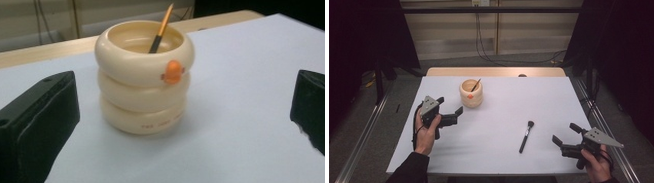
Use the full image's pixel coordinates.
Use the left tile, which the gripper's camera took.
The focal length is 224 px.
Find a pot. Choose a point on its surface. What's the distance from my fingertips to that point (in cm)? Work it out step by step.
Where the fingertips would meet: at (181, 78), depth: about 11.4 cm
Pot: at (144, 77), depth: about 19.6 cm
Forward = object depth - fingertip depth = 19.6 - 11.4 = 8.2 cm
Right of the fingertips: about -2.5 cm
Down from the fingertips: about 0.5 cm
Distance = sqrt(forward^2 + right^2 + down^2) = sqrt(8.2^2 + (-2.5)^2 + 0.5^2) = 8.6 cm
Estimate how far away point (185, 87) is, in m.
0.24
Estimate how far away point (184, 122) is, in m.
0.26
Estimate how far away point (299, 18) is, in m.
1.06
